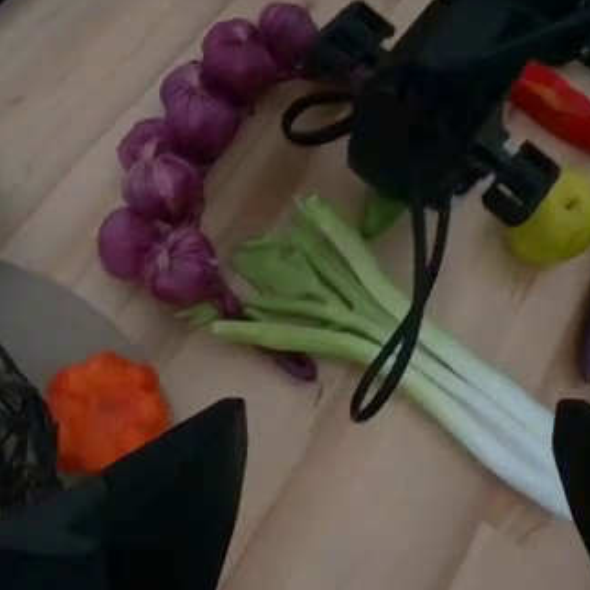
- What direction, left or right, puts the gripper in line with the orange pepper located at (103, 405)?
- left
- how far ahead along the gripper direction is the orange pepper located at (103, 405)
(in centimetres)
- 21.5 cm
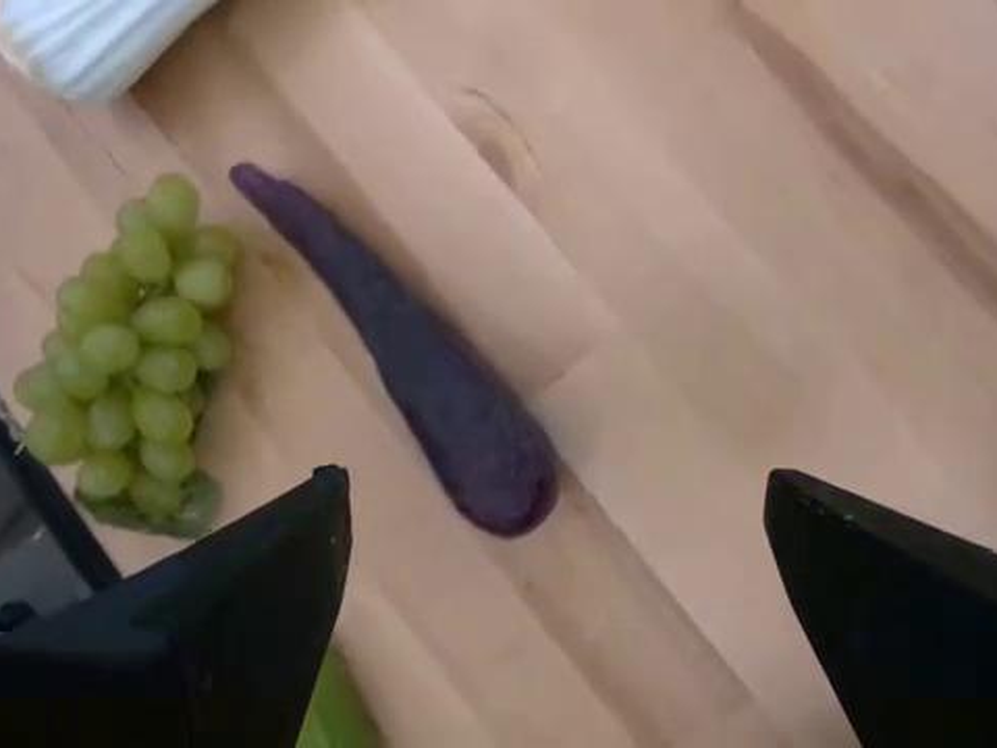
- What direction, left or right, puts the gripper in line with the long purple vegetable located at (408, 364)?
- left
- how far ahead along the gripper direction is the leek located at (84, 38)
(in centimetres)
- 16.4 cm
